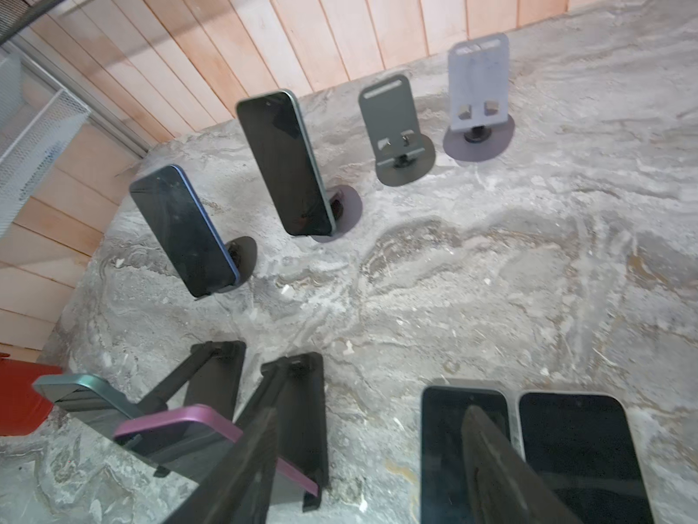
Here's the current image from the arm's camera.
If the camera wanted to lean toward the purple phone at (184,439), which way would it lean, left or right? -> left
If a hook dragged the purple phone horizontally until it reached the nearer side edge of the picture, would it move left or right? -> left
